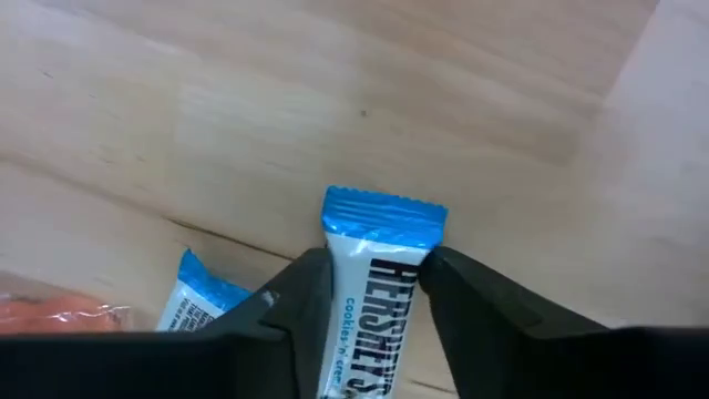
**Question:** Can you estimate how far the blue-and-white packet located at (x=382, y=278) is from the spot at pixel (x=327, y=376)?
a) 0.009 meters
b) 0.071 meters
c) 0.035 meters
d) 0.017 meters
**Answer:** c)

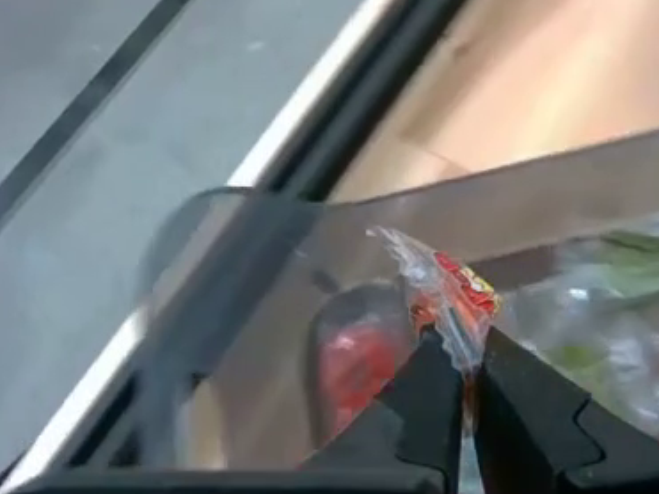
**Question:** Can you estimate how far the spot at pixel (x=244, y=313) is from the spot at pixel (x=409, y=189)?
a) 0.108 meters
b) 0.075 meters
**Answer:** b)

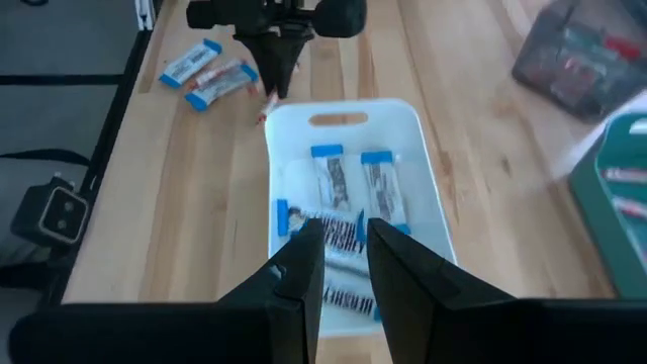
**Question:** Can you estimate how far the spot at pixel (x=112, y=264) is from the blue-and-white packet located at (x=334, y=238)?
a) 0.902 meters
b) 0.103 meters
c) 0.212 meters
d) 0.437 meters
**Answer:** c)

